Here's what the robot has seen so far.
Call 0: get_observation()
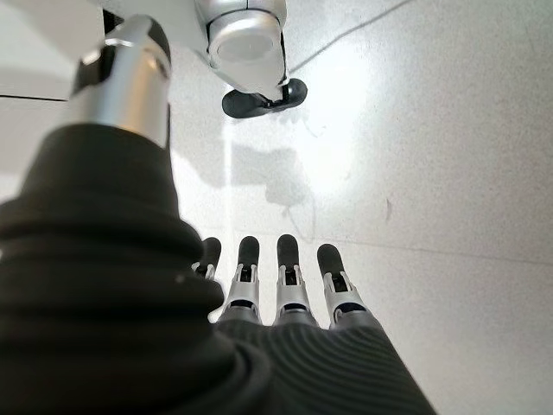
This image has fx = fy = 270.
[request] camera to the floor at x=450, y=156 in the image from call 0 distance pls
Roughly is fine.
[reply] 56 cm
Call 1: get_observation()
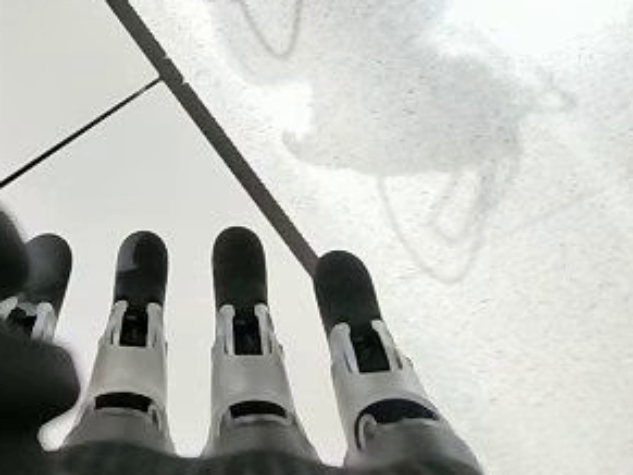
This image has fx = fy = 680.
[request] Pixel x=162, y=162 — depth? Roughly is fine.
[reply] 46 cm
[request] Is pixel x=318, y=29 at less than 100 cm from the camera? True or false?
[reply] True
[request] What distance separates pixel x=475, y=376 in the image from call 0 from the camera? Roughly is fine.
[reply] 66 cm
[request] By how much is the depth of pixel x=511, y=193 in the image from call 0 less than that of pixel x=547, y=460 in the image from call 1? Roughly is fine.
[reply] 17 cm
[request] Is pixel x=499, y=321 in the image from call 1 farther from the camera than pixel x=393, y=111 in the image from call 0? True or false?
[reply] True
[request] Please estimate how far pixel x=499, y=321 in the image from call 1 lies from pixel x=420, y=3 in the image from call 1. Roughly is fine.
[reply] 29 cm
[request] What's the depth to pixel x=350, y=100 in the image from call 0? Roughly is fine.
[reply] 57 cm
